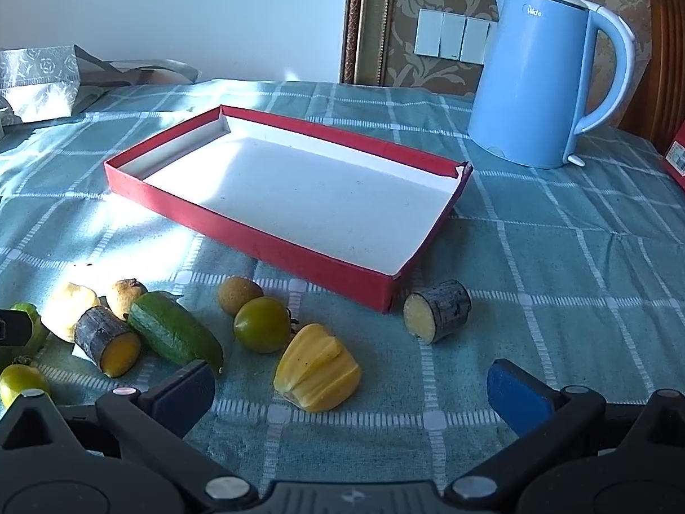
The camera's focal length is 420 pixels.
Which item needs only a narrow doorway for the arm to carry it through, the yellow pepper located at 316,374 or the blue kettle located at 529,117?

The yellow pepper.

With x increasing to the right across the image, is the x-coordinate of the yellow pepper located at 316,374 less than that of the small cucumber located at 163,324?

No.

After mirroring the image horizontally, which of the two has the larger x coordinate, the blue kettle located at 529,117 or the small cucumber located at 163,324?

The small cucumber.

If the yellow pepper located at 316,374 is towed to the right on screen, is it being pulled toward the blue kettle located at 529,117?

Yes.

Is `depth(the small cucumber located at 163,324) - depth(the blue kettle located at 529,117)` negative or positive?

Negative.

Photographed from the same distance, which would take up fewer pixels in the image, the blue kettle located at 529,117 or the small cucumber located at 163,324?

The small cucumber.

